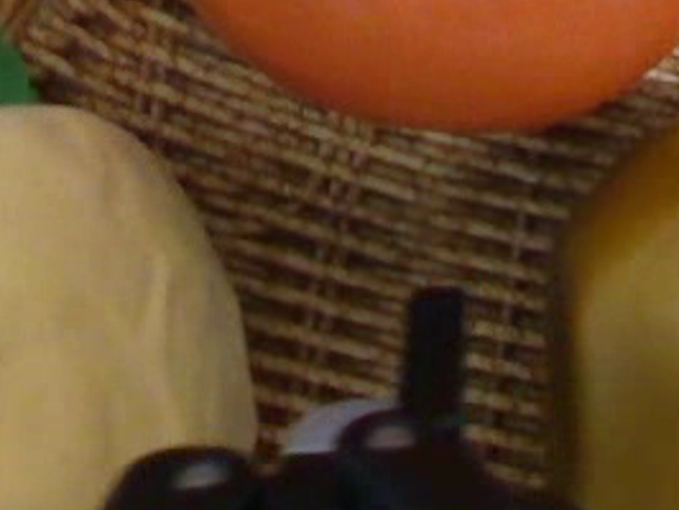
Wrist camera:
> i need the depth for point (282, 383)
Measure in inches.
9.6
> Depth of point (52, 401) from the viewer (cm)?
17.9
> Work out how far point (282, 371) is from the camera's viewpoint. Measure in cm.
24.4
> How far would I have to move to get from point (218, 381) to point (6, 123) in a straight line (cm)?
4.1
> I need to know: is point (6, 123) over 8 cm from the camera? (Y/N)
Y.
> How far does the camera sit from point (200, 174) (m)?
0.248
